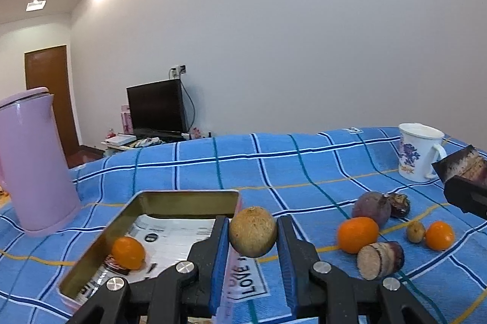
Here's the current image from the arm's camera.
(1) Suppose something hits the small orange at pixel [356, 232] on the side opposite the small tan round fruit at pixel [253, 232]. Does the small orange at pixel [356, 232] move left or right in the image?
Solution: Left
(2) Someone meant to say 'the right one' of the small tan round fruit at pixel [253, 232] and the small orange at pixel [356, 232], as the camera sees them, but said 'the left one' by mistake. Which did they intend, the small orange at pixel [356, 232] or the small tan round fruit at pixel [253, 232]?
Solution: The small orange
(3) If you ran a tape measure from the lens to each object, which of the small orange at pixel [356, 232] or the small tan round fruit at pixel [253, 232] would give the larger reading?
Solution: The small orange
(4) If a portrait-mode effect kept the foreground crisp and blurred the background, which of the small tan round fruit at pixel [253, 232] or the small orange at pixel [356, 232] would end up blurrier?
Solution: The small orange
